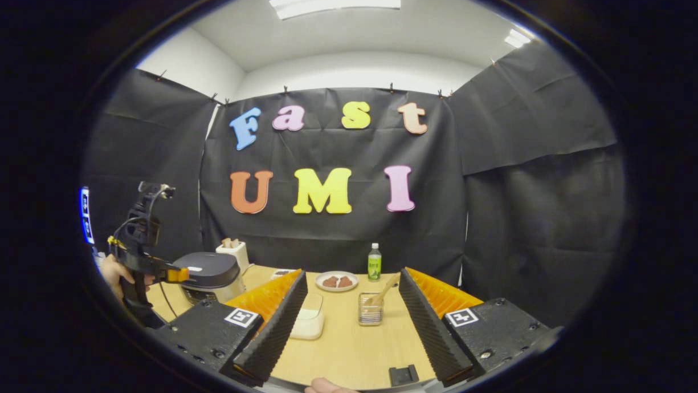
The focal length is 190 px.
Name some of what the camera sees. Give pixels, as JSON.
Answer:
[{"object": "tabletop", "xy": [346, 351]}, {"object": "wire holder", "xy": [371, 310]}]

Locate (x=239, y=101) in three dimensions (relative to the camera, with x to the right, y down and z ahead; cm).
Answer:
(-92.8, -92.4, 114.2)

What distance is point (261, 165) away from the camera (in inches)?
43.78

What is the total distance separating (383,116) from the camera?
45.62 inches

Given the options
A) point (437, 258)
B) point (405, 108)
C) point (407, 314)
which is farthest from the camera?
point (405, 108)

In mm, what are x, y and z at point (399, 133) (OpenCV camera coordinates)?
(335, -477, 1118)

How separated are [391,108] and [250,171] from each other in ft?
3.63

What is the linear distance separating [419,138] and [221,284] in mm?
1339

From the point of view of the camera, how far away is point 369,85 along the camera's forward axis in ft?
4.12

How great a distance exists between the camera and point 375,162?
110.5 centimetres

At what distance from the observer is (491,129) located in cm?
74.4

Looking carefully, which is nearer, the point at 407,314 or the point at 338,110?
the point at 407,314

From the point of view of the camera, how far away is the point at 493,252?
72.5cm

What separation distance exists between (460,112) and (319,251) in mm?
1442

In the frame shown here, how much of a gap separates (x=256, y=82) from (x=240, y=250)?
192.5 centimetres

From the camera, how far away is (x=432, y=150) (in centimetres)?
107.6

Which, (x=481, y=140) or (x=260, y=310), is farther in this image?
(x=481, y=140)

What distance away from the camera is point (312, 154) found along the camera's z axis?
1122mm
